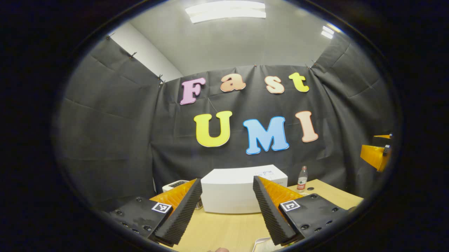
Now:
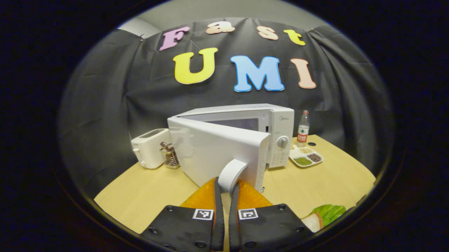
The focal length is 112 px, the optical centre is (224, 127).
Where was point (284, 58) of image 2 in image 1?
[289, 114]
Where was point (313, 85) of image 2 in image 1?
[315, 137]
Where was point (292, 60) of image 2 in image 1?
[296, 115]
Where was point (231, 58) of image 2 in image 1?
[244, 123]
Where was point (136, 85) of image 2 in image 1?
[161, 137]
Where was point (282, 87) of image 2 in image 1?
[287, 146]
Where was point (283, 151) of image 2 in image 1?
hidden
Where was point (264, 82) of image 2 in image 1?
[271, 144]
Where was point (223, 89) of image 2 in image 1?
[237, 152]
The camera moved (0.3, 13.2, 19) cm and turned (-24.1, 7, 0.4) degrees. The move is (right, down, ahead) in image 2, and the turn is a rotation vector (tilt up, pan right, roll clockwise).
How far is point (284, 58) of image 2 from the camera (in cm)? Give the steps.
In image 1: (289, 114)
Lens distortion: too large to triangulate
Depth ~ 62.6 cm
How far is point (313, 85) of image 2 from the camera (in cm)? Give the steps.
In image 1: (315, 137)
Lens distortion: too large to triangulate
Depth ~ 63.5 cm
